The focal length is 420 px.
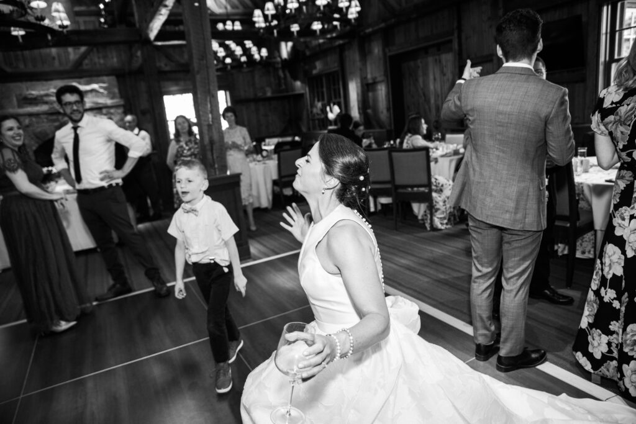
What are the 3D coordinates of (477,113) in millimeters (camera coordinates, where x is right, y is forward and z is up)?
(789, 2078, 487)

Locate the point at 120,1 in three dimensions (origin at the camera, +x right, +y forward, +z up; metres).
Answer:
(-4.61, 9.83, 4.91)

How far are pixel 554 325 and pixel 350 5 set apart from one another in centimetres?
675

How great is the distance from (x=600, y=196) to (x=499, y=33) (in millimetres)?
1812

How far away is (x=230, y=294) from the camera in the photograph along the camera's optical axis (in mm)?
3738

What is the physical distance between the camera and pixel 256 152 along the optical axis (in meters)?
8.09

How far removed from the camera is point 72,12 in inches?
400

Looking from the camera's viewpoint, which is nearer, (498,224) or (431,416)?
(431,416)

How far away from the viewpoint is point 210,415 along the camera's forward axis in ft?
7.30

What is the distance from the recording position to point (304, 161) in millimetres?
1458

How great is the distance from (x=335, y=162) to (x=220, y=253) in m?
1.23

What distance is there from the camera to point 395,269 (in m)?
3.95

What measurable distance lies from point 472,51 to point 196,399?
295 inches

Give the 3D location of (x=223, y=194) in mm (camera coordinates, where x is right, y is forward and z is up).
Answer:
(-1033, 4625, 191)

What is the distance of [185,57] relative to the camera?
37.8 ft

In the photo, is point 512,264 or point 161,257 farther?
point 161,257

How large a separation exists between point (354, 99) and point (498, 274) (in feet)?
29.2

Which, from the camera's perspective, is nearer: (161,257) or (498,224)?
(498,224)

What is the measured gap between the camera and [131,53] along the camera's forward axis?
1027 centimetres

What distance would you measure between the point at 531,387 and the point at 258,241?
3783mm

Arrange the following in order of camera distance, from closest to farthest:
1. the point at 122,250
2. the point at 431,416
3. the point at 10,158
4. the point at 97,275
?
1. the point at 431,416
2. the point at 10,158
3. the point at 97,275
4. the point at 122,250

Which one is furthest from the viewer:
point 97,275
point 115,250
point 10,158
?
point 97,275

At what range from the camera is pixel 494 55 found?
7207 millimetres
